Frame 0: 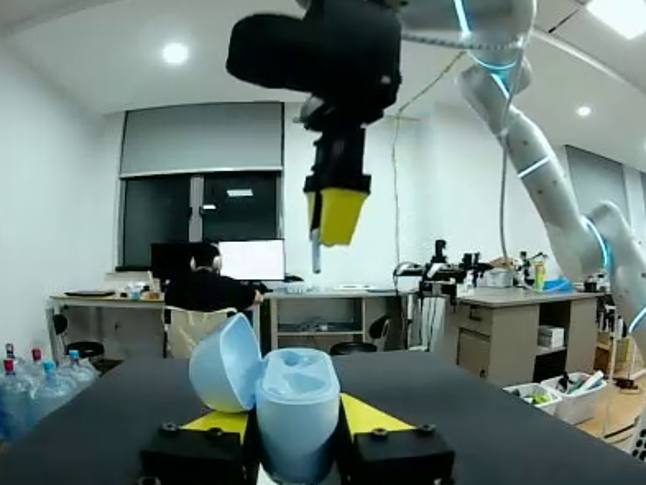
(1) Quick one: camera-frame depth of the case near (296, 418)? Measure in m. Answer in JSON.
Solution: {"estimate_m": 0.09}
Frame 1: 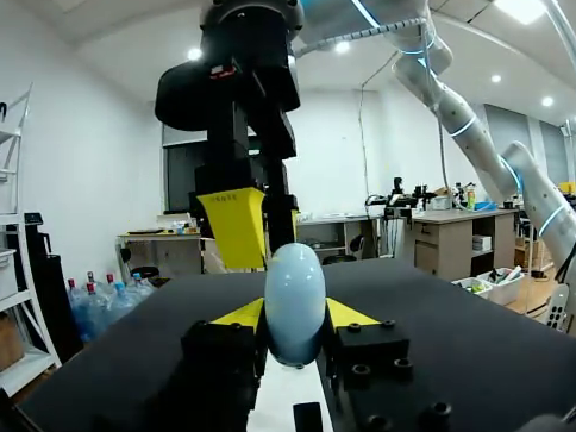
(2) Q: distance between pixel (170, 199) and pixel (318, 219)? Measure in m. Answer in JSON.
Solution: {"estimate_m": 1.93}
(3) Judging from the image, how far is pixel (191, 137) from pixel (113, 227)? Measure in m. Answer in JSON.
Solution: {"estimate_m": 1.53}
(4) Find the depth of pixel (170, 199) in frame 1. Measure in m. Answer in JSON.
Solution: {"estimate_m": 3.04}
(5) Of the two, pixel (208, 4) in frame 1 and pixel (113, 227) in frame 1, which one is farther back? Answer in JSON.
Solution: {"estimate": "pixel (113, 227) in frame 1"}
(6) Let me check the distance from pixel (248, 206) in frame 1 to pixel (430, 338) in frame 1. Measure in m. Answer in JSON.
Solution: {"estimate_m": 0.32}
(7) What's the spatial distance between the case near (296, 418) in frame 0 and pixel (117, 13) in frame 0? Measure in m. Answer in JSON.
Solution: {"estimate_m": 2.35}
